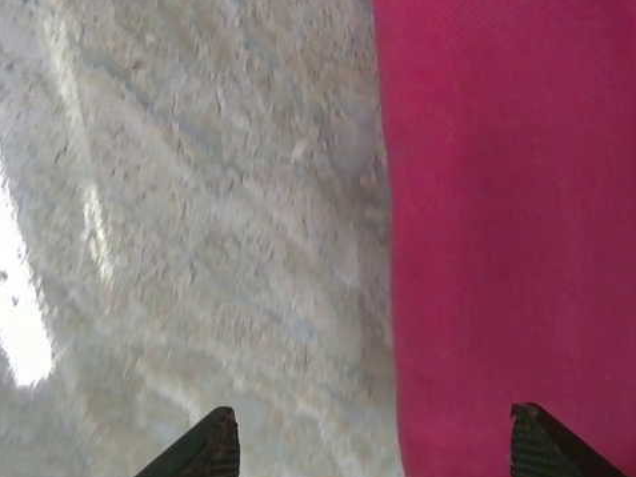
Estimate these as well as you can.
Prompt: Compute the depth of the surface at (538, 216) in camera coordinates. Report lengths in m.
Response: Roughly 0.144 m

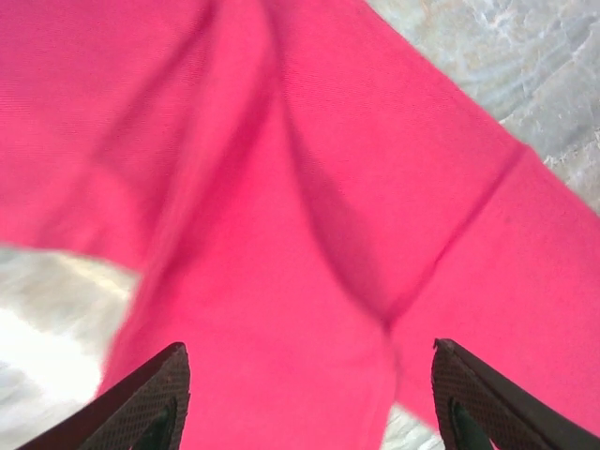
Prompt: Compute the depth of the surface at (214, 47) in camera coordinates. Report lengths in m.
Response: Roughly 0.245 m

